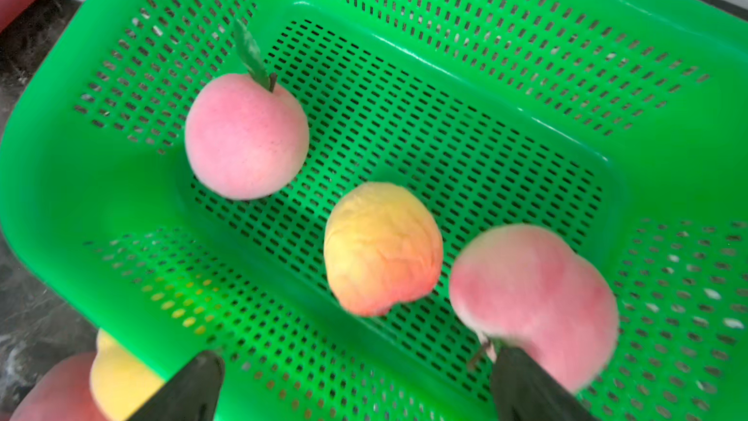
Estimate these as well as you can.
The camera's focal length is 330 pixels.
how much do we shift the wrist sideways to center the fingers on the green basket located at (61, 173)
[A] 17.1 cm to the left [B] 17.1 cm to the right
[A] 17.1 cm to the left
How far ahead of the fingertips is the green basket located at (61, 173), measured along the gripper's pointing direction?
[A] 6.3 cm [B] 10.3 cm
[B] 10.3 cm
